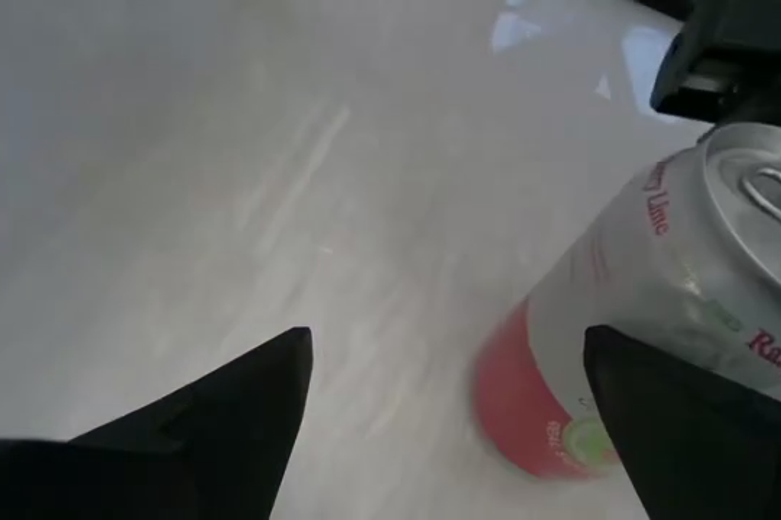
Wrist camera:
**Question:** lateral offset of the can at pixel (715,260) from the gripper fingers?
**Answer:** Right 51 millimeters

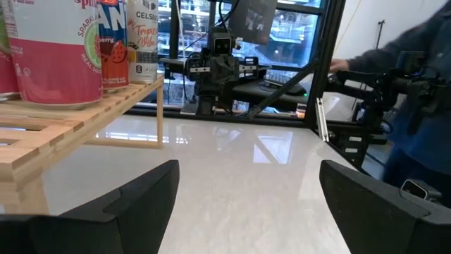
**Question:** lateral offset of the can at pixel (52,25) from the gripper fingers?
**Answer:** Left 150 millimeters

